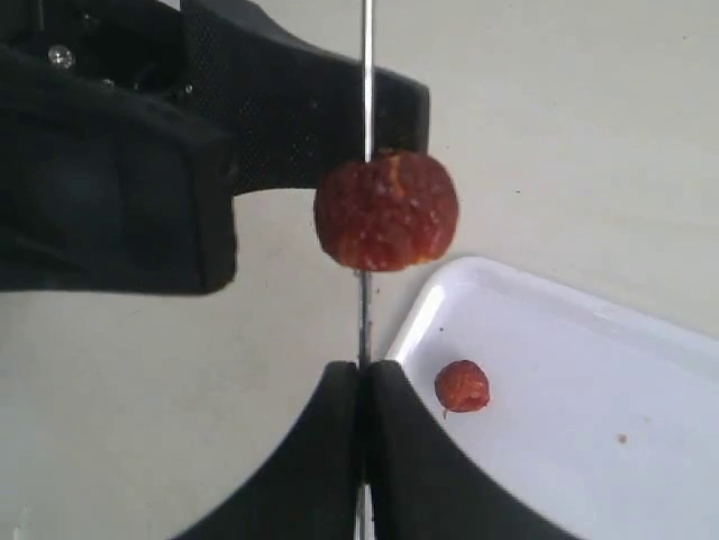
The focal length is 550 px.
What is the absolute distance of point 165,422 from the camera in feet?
1.463

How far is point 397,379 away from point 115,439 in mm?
458

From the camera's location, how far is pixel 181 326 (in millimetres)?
488

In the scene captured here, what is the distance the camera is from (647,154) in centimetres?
27.8

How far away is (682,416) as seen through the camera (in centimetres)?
22.2

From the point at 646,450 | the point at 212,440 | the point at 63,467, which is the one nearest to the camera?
the point at 646,450

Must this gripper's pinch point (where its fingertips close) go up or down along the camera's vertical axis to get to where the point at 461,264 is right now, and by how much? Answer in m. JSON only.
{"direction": "up", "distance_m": 0.024}

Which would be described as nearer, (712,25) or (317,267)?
(712,25)

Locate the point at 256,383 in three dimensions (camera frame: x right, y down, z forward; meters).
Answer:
(-0.072, 0.096, 0.396)

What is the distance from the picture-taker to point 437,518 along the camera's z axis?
64mm

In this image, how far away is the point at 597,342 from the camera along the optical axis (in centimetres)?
25.5

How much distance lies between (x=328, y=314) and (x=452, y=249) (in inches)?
3.93

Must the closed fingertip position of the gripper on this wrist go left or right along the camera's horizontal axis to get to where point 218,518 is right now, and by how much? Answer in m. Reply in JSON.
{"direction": "left", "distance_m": 0.018}

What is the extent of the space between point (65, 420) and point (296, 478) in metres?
0.572

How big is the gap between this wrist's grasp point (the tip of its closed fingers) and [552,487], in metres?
0.163

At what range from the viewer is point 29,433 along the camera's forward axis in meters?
0.593

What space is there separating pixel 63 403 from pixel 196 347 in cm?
21.3

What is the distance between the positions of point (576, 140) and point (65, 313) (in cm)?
60.0

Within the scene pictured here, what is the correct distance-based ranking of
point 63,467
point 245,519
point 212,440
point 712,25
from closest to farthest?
point 245,519
point 712,25
point 212,440
point 63,467

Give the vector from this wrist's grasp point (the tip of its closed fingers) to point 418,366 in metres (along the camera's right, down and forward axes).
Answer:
(0.032, 0.032, 0.190)

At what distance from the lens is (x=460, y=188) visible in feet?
1.138

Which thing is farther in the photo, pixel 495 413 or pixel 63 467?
pixel 63 467

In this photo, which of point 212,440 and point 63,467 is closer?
point 212,440

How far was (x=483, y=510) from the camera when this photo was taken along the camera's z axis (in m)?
0.066

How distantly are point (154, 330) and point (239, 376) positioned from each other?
5.79 inches

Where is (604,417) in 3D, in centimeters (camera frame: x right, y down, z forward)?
(10.6, 7.3, 24.0)

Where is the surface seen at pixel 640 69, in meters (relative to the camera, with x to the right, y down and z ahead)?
(0.152, -0.096, 0.301)
